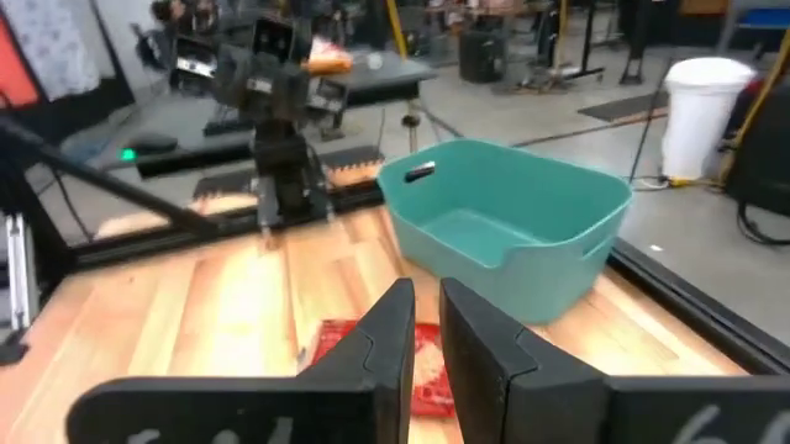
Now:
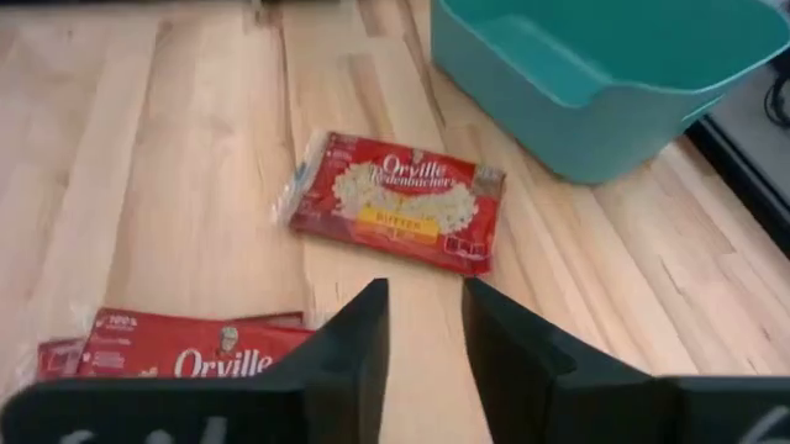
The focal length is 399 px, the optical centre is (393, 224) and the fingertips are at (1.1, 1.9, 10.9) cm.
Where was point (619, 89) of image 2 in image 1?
[517, 249]
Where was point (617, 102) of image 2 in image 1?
[523, 259]
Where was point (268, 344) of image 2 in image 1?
out of view
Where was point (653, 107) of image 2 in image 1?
[555, 257]
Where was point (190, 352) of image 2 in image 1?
out of view
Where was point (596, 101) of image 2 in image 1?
[507, 260]
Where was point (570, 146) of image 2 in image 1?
[507, 296]
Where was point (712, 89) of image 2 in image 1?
[586, 235]
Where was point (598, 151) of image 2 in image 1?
[528, 295]
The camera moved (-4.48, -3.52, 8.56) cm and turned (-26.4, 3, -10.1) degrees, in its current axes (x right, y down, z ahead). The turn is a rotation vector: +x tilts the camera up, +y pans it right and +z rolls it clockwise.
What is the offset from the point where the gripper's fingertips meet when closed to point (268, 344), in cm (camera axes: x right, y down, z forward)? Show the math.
In image 1: out of view, so can't triangulate
Estimated depth ≈ 23.4 cm
Right of the camera = (x − centre x) × depth / focal length = (268 − 393) × 23.4 / 399 = -7.3 cm
Down from the camera = (y − centre y) × depth / focal length = (344 − 224) × 23.4 / 399 = 7.0 cm
From the fingertips = (right, down, depth) − fingertips = (-7.3, 7.0, 23.4) − (1.1, 1.9, 10.9) = (-8.4, 5.1, 12.5) cm
If I closed now, would that point be between the fingertips? no
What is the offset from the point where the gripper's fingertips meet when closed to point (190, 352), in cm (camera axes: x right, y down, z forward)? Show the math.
In image 1: out of view, so can't triangulate
Estimated depth ≈ 23.0 cm
Right of the camera = (x − centre x) × depth / focal length = (190 − 393) × 23.0 / 399 = -11.7 cm
Down from the camera = (y − centre y) × depth / focal length = (352 − 224) × 23.0 / 399 = 7.4 cm
From the fingertips = (right, down, depth) − fingertips = (-11.7, 7.4, 23.0) − (1.1, 1.9, 10.9) = (-12.8, 5.5, 12.1) cm
If I closed now, would that point be between the fingertips? no
